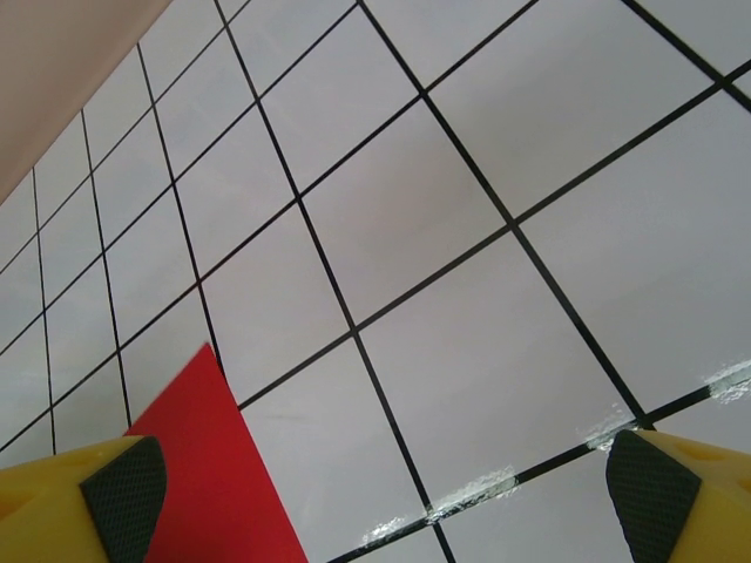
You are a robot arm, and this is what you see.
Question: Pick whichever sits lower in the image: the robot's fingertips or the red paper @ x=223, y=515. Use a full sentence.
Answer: In the image, the red paper @ x=223, y=515 appears lower than the robot's fingertips.

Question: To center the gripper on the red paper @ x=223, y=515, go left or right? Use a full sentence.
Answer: To line up with the red paper @ x=223, y=515, the gripper must shift left.

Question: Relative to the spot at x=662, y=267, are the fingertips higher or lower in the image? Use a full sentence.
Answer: The fingertips are lower in the image.

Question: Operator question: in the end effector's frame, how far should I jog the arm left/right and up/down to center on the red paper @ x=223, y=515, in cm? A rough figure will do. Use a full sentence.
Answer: The in-plane displacement from the gripper axis to the red paper @ x=223, y=515 amounts to 9 centimeters left and 17 centimeters down.

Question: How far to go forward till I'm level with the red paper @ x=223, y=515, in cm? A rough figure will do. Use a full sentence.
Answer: In the pointing direction, the distance still to close between the jaws and the red paper @ x=223, y=515 is 12 centimeters.

